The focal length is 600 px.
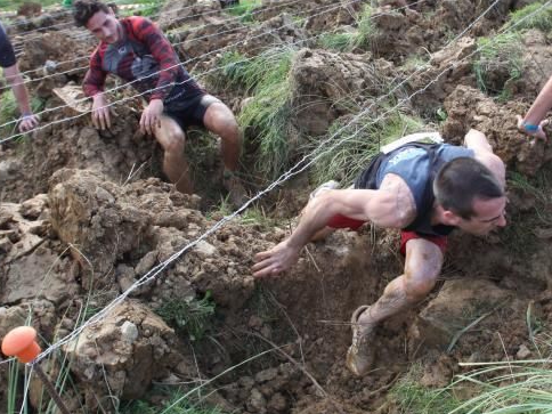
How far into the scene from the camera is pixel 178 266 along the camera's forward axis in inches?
117

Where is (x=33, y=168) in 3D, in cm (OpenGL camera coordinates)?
(-181, 31, -486)

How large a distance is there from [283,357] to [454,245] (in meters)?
1.05

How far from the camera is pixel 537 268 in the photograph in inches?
119

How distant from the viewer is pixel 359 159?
392 cm

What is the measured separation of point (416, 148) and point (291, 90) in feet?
5.84

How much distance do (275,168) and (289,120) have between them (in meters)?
0.37

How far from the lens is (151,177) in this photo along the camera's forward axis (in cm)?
432

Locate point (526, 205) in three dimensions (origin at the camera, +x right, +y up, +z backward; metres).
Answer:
(1.34, 0.00, -3.08)

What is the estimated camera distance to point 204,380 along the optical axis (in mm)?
2805

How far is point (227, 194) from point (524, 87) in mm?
2339

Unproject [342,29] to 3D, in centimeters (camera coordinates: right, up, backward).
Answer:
(69, 182, -601)

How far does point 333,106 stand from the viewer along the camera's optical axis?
4.39 m

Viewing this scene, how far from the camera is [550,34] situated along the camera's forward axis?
17.7 feet

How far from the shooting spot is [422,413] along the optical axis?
2577 mm

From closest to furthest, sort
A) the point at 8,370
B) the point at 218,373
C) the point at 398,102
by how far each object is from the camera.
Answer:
the point at 8,370 < the point at 218,373 < the point at 398,102

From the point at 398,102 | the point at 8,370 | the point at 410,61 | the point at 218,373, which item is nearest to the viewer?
the point at 8,370

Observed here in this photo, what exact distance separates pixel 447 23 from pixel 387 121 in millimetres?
2633

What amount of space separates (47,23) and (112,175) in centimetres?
446

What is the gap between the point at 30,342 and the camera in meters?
1.67

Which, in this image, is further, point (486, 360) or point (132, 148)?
point (132, 148)

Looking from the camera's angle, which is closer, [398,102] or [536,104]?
[536,104]

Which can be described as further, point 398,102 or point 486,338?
point 398,102
